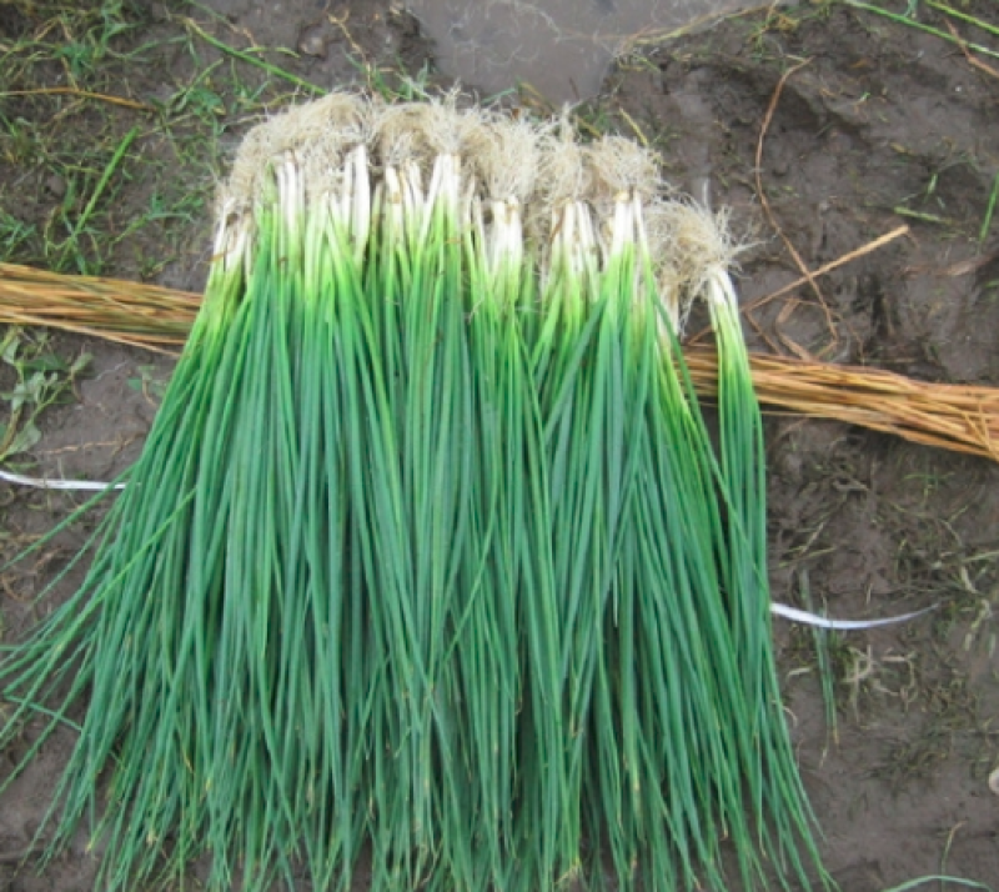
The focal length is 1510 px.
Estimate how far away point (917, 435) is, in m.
1.096
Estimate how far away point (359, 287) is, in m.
1.025
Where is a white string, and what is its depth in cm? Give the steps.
Position in the image: (841, 622)
Edges: (771, 612), (935, 609)
Apparent size = √((935 − 771)² + (612 − 609)²) = 164 px
True size ≈ 12.0 cm
Depth = focal length × true size ÷ apparent size = 1510 × 12.0 ÷ 164 = 110.5 cm
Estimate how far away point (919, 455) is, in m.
1.121
